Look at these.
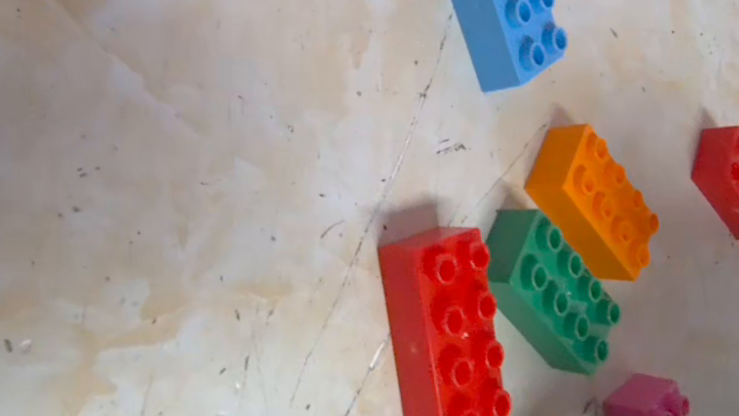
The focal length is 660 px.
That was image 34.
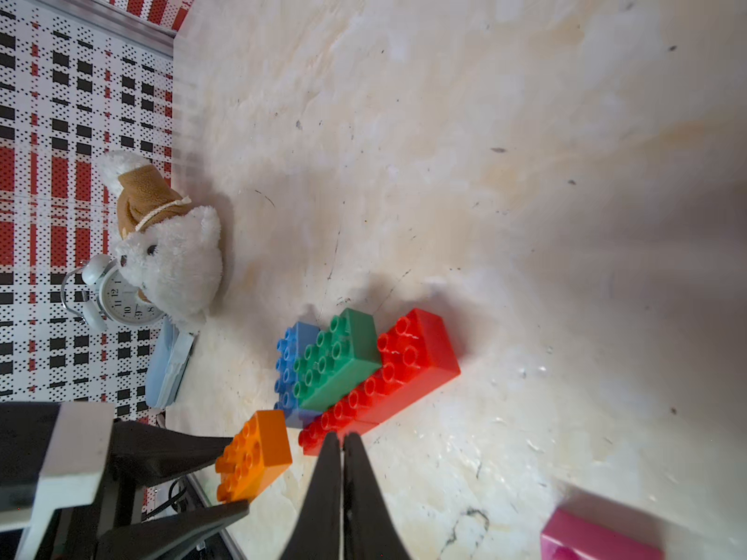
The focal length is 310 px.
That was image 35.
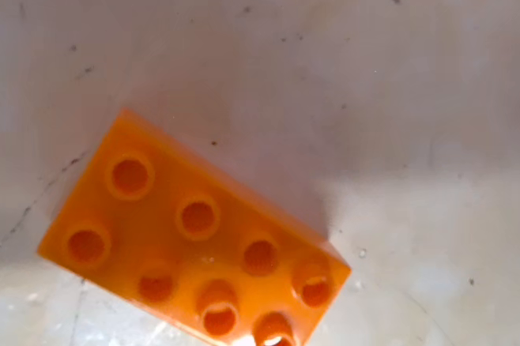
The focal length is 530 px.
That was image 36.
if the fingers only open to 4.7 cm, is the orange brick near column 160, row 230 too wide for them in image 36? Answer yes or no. no
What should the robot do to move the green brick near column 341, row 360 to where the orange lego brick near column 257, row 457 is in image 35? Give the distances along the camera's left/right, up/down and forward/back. left by 5.1 cm, down by 6.0 cm, forward by 1.7 cm
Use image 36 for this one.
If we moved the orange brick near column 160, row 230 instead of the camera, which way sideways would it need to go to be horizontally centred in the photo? right
